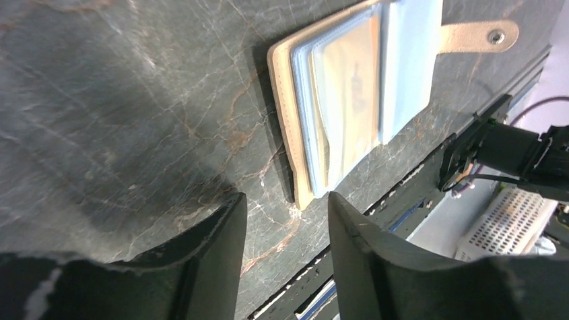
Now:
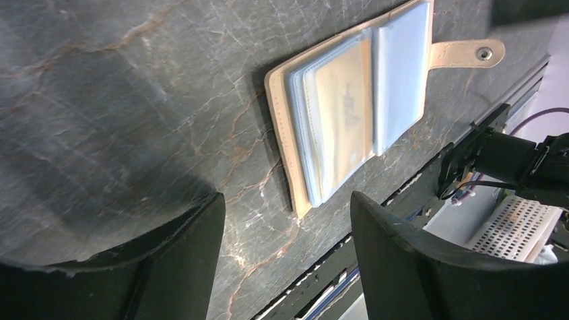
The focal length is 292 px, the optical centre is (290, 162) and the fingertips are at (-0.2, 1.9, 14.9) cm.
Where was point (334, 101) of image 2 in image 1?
[341, 83]
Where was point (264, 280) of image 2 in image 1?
[263, 275]
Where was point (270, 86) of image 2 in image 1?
[273, 63]
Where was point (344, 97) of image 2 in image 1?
[352, 79]
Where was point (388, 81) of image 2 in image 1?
[396, 63]
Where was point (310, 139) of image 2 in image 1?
[316, 123]
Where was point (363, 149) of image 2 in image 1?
[369, 136]
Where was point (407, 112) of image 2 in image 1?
[414, 98]
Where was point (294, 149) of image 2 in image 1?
[298, 134]
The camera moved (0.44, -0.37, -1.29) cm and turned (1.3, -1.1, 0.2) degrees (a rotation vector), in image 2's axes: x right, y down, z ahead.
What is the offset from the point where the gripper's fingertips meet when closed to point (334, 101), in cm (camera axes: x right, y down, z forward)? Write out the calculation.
Same point in image 1: (341, 83)
Lens distortion: small
Corrected for the turn = (341, 83) rotated by (-1.3, 1.1, -0.2) degrees = (346, 90)
Disparity in x = 346 - 334 = 12 px
Pixels from centre = 346 - 290 = 56 px
Depth = (focal length * move right - pixels from centre * move ahead) / disparity = (292 * 0.44 - 56 * (-1.29)) / 12 = (128.48 - (-72.24)) / 12 = 200.72 / 12 = 16.7 cm
Right of the camera = (x - centre x) * depth / focal length = (334 - 290) * 16.7 / 292 = 2.5 cm
Down from the camera = (y - centre y) * depth / focal length = (101 - 162) * 16.7 / 292 = -3.5 cm
Offset = (right, down, depth) - fingertips = (2.5, -3.5, 16.7) - (-0.2, 1.9, 14.9) = (2.7, -5.4, 1.8) cm
If I closed now, would that point be between the fingertips? no
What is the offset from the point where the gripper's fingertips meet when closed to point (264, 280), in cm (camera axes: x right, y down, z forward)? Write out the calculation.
Same point in image 1: (263, 275)
Lens distortion: small
Corrected for the turn = (263, 275) rotated by (-1.3, 1.1, -0.2) degrees = (269, 283)
Disparity in x = 269 - 264 = 5 px, too small to triangulate
Depth ≈ 21.0 cm
Right of the camera = (x - centre x) * depth / focal length = (264 - 290) * 21.0 / 292 = -1.9 cm
Down from the camera = (y - centre y) * depth / focal length = (280 - 162) * 21.0 / 292 = 8.5 cm
Offset = (right, down, depth) - fingertips = (-1.9, 8.5, 21.0) - (-0.2, 1.9, 14.9) = (-1.7, 6.6, 6.1) cm
If I closed now, would that point be between the fingertips? no
